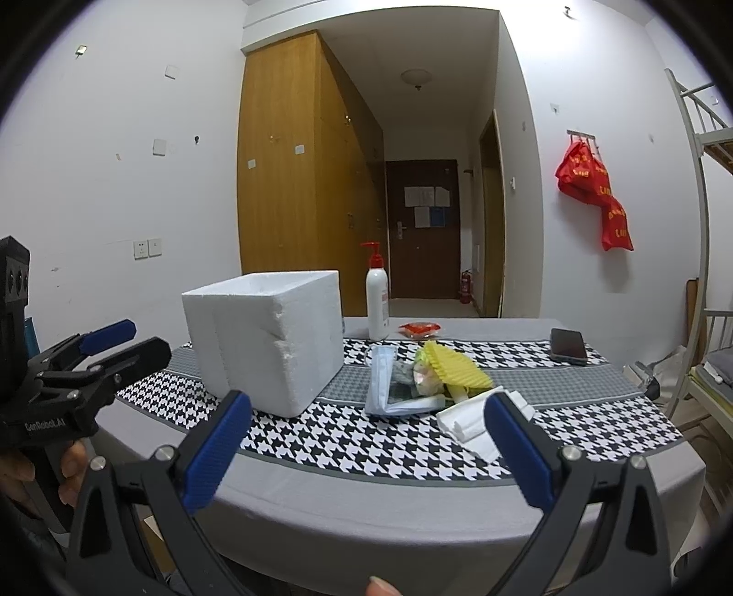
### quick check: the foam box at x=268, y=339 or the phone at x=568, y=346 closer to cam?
foam box

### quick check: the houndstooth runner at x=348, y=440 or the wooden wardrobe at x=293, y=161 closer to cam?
houndstooth runner

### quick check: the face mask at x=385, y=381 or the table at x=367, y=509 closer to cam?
table

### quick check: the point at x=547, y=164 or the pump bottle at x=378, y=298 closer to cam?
pump bottle at x=378, y=298

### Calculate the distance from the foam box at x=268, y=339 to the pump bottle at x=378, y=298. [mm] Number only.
295

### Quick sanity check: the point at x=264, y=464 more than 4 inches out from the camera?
yes

